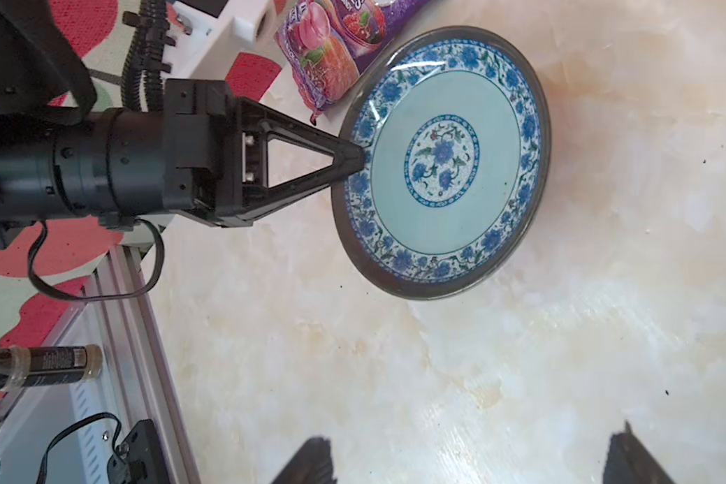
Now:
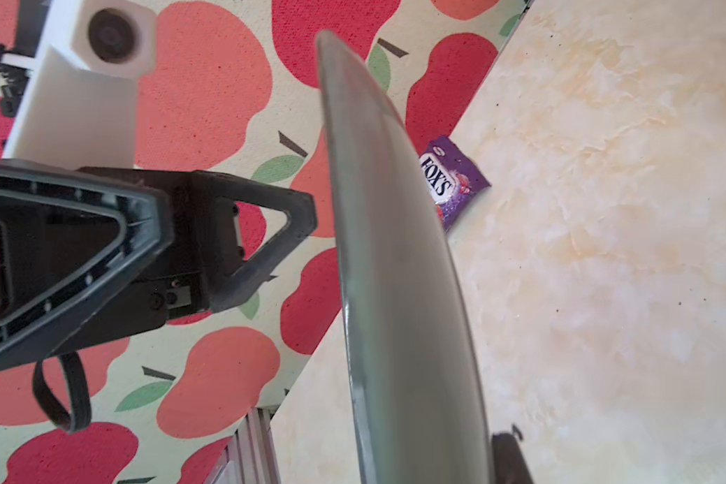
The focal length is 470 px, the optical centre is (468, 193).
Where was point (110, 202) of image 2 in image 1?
moved
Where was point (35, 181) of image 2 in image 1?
moved
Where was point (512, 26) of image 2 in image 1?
out of view
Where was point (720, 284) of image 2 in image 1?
out of view
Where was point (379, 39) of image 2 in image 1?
out of view
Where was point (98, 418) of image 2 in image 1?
out of view
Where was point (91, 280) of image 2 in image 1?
moved
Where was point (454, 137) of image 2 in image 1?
out of view
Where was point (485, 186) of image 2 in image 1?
out of view
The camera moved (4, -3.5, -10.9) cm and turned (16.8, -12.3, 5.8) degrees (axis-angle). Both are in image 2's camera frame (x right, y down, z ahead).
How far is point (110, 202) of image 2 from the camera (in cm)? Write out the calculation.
In image 1: it moved, so can't triangulate
Depth ≈ 14.9 cm
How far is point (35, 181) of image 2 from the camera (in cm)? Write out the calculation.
In image 1: it moved, so can't triangulate
Depth ≈ 15.0 cm
